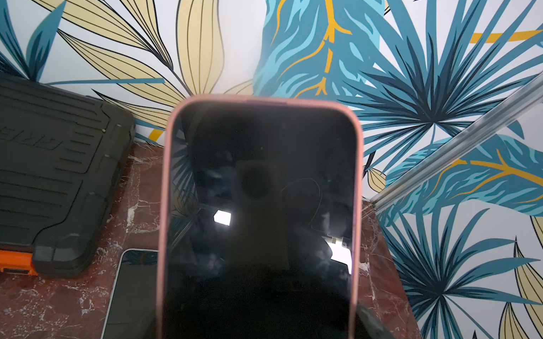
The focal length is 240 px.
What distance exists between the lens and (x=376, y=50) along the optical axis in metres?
0.45

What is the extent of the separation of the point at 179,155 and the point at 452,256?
0.72 m

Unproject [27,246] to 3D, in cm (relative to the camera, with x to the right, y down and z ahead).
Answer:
(-28.1, 8.3, 24.8)

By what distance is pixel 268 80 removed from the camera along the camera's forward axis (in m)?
0.46

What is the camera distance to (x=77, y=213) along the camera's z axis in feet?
0.96

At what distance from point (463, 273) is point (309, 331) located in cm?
66.5

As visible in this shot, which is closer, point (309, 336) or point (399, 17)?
point (309, 336)

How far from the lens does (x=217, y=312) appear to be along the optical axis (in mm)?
84

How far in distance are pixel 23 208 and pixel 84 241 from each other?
0.260 feet

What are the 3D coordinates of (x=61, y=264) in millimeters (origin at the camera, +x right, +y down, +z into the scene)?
(-256, 108, 265)

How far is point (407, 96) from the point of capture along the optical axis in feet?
1.74

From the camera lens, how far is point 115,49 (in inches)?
14.66

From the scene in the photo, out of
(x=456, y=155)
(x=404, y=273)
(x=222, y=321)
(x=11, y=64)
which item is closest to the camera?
(x=222, y=321)

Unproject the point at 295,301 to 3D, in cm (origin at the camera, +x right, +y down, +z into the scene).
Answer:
(0.8, 4.6, 8.7)

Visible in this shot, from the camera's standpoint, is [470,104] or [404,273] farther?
[404,273]

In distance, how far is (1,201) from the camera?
259 mm

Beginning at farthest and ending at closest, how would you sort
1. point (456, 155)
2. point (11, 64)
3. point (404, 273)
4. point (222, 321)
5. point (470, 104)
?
point (404, 273) → point (456, 155) → point (470, 104) → point (11, 64) → point (222, 321)

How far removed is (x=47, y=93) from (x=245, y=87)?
330 mm

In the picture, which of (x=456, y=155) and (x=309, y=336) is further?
(x=456, y=155)

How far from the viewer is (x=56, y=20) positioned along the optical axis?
0.33 m

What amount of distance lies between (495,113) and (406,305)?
0.46 metres

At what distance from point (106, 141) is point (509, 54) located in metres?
0.74

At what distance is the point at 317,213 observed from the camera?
9.0 cm
